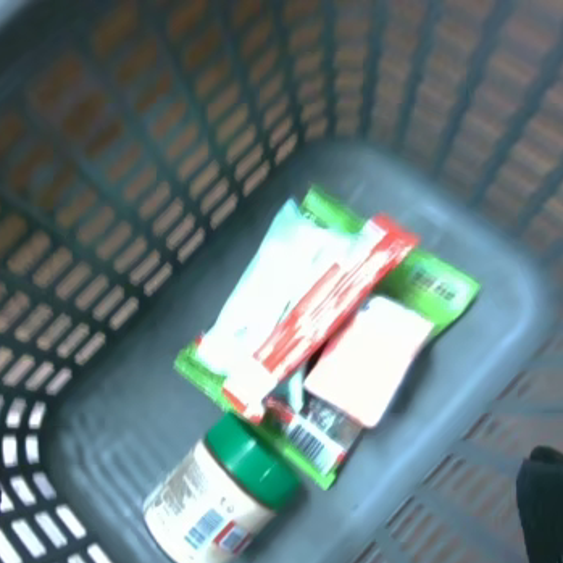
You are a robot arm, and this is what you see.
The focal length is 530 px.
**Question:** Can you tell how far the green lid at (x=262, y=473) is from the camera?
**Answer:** Around 31.0 centimetres.

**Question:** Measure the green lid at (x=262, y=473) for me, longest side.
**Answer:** 6.5 centimetres end to end.

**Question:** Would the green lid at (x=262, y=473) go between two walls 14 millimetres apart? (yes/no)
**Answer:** no

